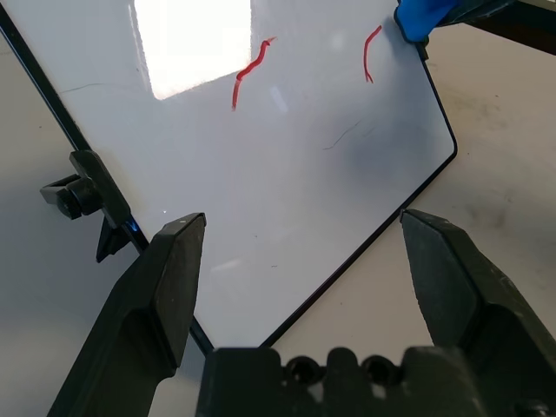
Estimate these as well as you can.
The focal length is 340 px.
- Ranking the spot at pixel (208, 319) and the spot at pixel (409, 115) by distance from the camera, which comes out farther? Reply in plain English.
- the spot at pixel (409, 115)
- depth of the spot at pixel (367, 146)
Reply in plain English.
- Around 12.9 cm.
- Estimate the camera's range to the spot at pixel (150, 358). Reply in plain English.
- 6.4 cm, roughly.
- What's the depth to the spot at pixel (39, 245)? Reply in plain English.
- 13.7 cm or so.
